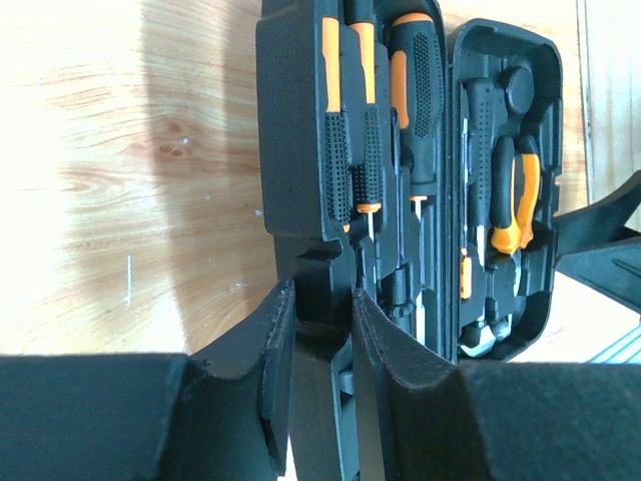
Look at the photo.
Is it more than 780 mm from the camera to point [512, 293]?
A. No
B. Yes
A. No
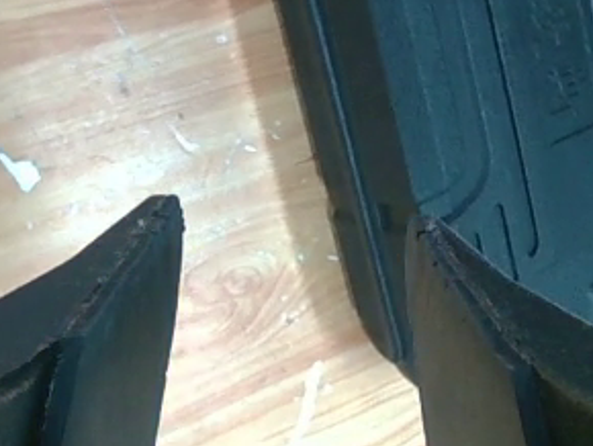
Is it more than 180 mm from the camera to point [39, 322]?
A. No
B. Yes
A. No
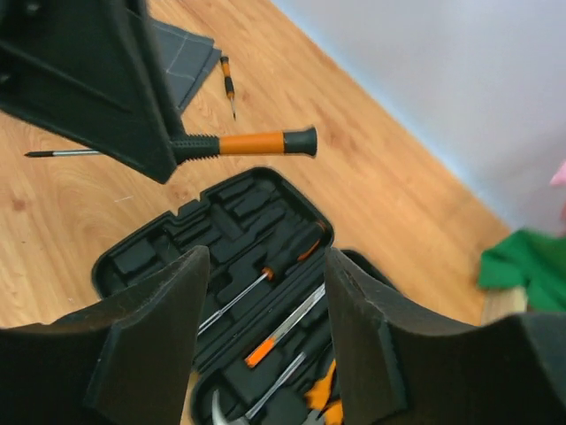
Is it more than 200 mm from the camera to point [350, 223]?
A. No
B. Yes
B. Yes
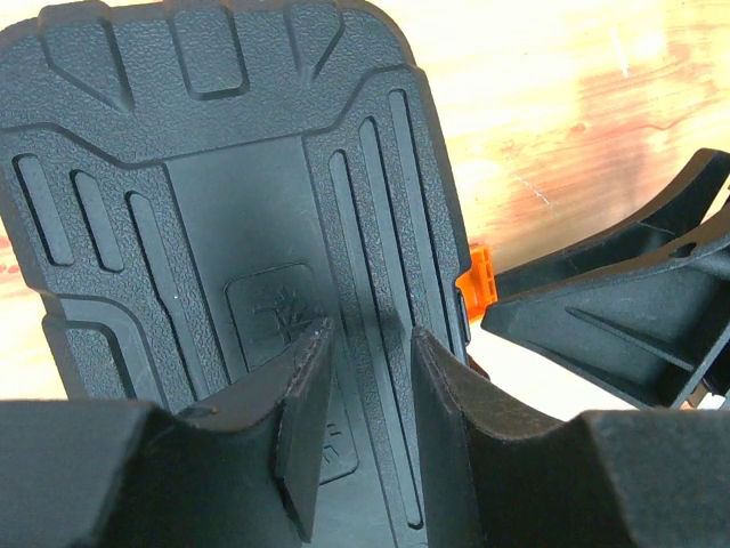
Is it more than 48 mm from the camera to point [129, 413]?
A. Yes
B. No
B. No
